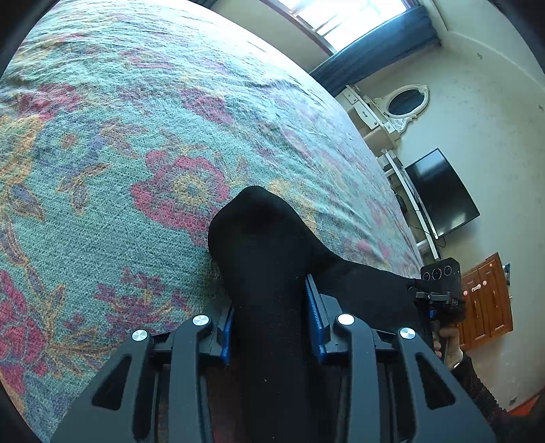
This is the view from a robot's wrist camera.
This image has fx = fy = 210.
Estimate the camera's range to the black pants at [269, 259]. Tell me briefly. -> Approximately 4.3in.
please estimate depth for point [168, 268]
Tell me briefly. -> Somewhere near 3.7in.
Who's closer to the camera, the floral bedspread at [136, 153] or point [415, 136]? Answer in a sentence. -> The floral bedspread at [136, 153] is nearer.
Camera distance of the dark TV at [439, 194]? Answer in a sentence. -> I'd say 60.2in.
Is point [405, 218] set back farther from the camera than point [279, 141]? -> yes
